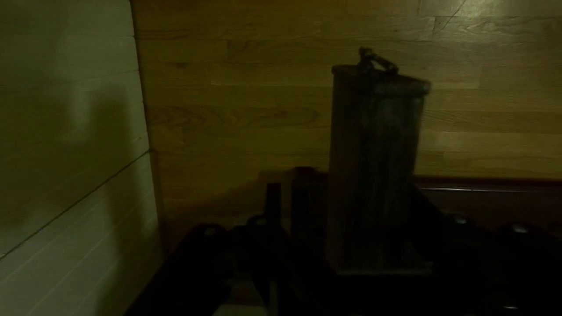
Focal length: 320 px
The spot at pixel (64, 253) vs the spot at pixel (208, 111), which is nearer the lens? Return JSON.
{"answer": "spot at pixel (64, 253)"}
the depth at the spot at pixel (322, 141)? Measure in centimeters. No need to be exact. Return JSON.
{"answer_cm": 90}
Tell me how far it is between the spot at pixel (407, 34) and the spot at pixel (208, 111). Measure in centimeters. No need to be exact. Return JSON.
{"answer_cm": 55}
For this image, is the spot at pixel (81, 56) less than 29 cm away from the camera? Return JSON.
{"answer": false}
From the camera, how far is the spot at pixel (88, 296)? Measure in centimeters. No need to be exact. Return JSON.
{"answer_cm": 69}
need distance the spot at pixel (547, 108) to the spot at pixel (81, 56)
Measure in centimeters. No need to be exact. Return JSON.
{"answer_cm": 110}
Camera distance of the spot at pixel (407, 34)? Measure in centimeters. No need to be exact. Return JSON.
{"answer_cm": 79}
What's the distance to the spot at pixel (547, 108) from the camera position? Measure in centimeters. No need to be exact. Return JSON.
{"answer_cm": 83}
